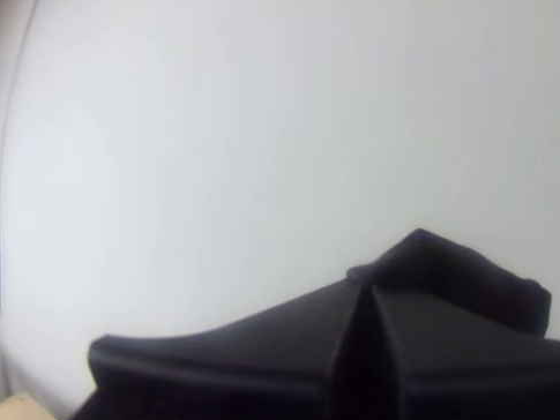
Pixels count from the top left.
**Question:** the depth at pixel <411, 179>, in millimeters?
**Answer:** ~458 mm

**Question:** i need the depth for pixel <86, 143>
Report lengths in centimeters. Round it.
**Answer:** ~72 cm

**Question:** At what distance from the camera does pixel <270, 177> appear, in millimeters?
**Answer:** ~538 mm

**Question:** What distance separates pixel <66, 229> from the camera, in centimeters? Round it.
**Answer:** ~75 cm

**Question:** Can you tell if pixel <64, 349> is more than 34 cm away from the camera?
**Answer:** Yes

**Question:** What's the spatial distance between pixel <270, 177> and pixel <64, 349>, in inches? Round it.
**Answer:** ~26 in

